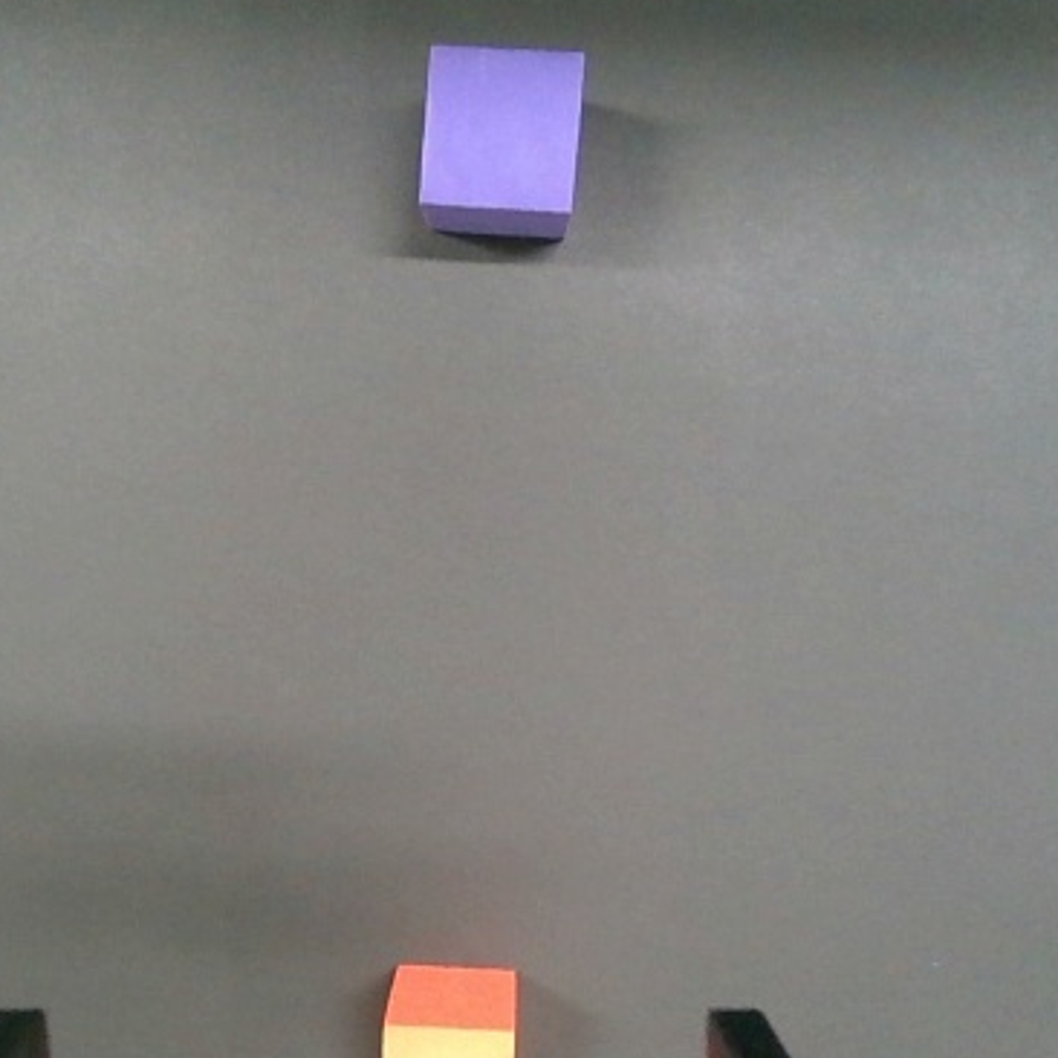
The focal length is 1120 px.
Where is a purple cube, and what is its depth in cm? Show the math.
Location: (501, 134)
Edges: (423, 139), (579, 147)
Apparent size = sqrt((579 - 423)**2 + (147 - 139)**2) = 156 px
True size ~ 6.2 cm
Depth = focal length * true size / apparent size = 1120 * 6.2 / 156 = 44.5 cm
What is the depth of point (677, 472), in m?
0.511
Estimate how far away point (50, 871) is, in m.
0.569
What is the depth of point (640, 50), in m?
0.481
